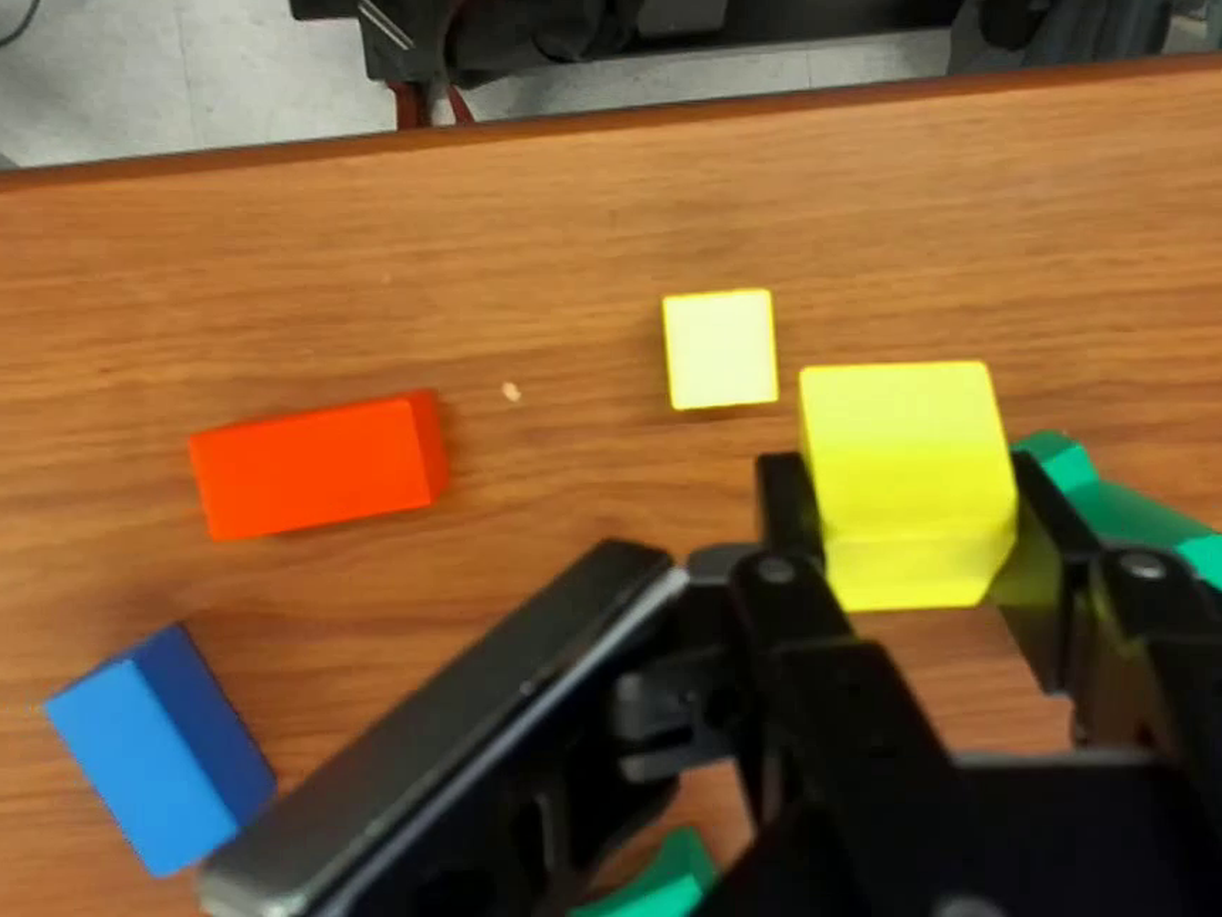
<question>A laser rangefinder at the camera fires one pulse that strikes both the bright yellow cube @ (718, 349) and the yellow triangular block @ (909, 479). Does the reflection off the bright yellow cube @ (718, 349) come back earlier?</question>
<answer>No.</answer>
<question>After swapping the positions of the bright yellow cube @ (718, 349) and the yellow triangular block @ (909, 479) in an editor, which side of the yellow triangular block @ (909, 479) is the bright yellow cube @ (718, 349) on, left or right?</question>
<answer>Right.</answer>
<question>Suppose a laser rangefinder on the camera measures both. Which reflection returns sooner, the yellow triangular block @ (909, 479) or the bright yellow cube @ (718, 349)?</question>
<answer>The yellow triangular block.</answer>
<question>Which side should I shove the yellow triangular block @ (909, 479) from, left or right, so it slides out of the frame across the more distant side edge?</question>
<answer>Right.</answer>
